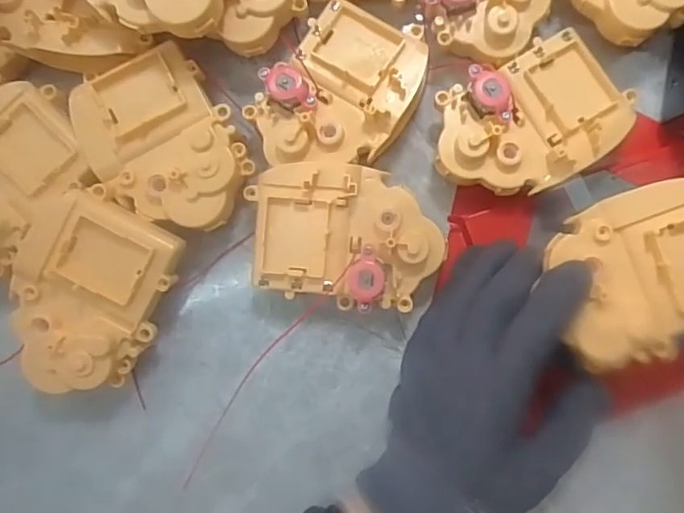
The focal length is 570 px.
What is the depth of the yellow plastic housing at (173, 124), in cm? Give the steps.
Endpoints: (127, 61), (209, 230)
Real span ≈ 9.8 cm
Apparent span = √((209 − 127)² + (230 − 61)²) = 188 px
Depth = focal length × real span / apparent span = 570 × 9.8 / 188 = 29.7 cm
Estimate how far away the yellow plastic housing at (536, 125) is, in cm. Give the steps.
Endpoints: (437, 168), (610, 79)
Real span ≈ 10.0 cm
Apparent span = √((610 − 437)² + (168 − 79)²) = 195 px
Depth = focal length × real span / apparent span = 570 × 10.0 / 195 = 29.2 cm
